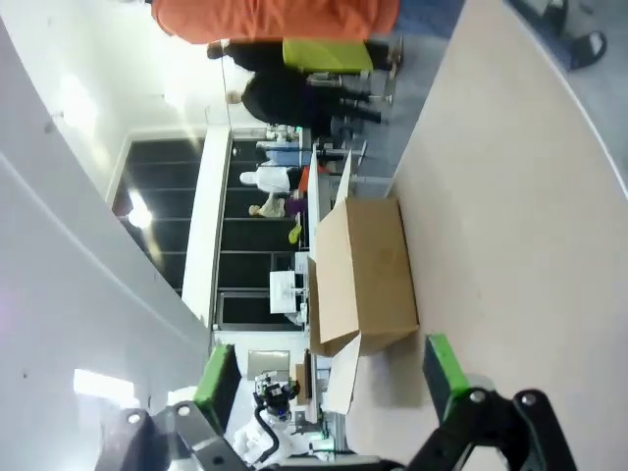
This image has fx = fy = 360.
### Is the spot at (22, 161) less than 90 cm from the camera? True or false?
False

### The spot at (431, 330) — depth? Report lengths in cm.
50.6 cm

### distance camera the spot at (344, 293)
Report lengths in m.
0.587 m

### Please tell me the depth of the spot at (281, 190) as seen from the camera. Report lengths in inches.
184.6 in

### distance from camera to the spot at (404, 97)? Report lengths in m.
3.067 m

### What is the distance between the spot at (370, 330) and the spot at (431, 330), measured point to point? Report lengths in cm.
9.4 cm

